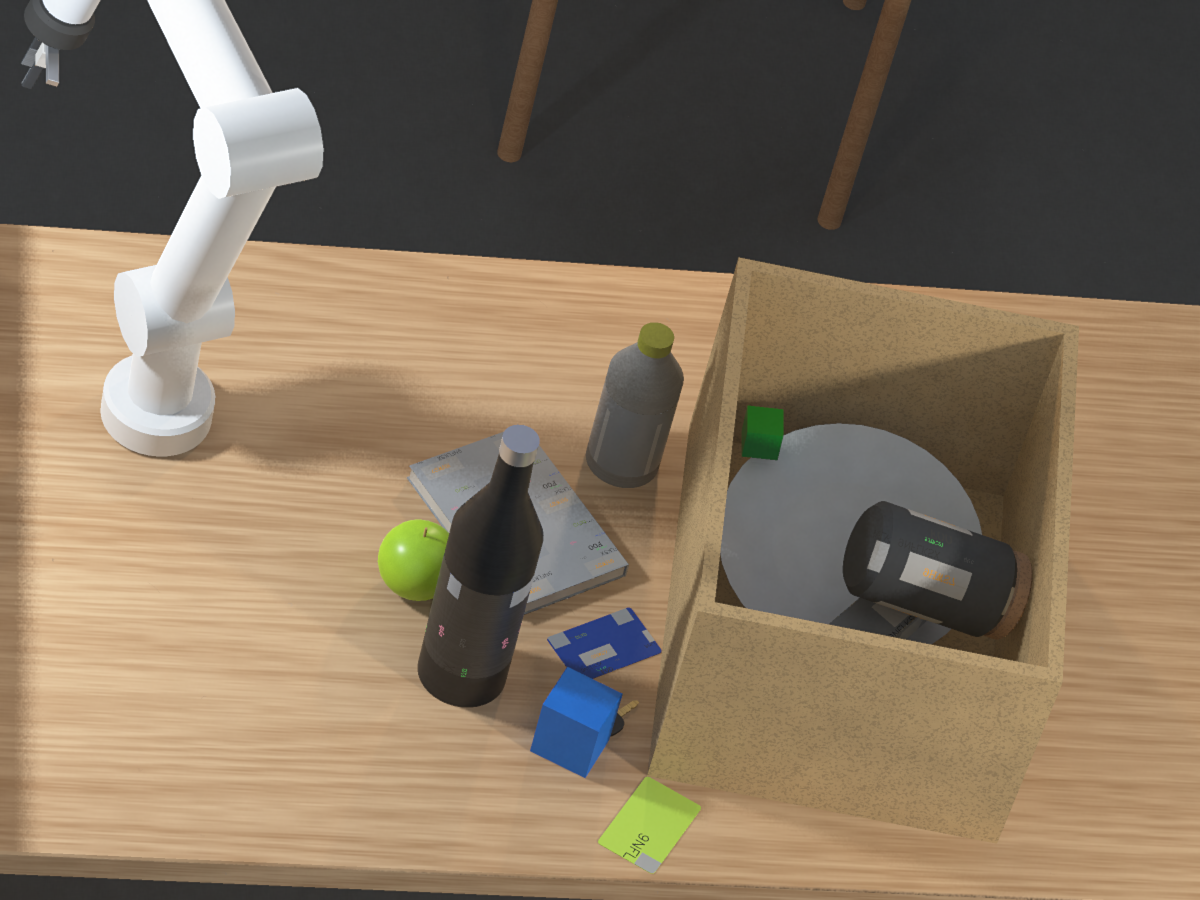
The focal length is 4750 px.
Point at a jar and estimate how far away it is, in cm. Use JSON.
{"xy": [937, 571], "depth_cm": 394.2}
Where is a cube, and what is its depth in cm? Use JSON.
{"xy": [762, 433], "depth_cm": 407.9}
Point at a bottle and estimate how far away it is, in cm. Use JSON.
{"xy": [484, 582], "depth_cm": 385.1}
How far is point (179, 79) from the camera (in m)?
5.477
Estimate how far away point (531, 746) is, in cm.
395.0
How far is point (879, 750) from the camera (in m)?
3.905
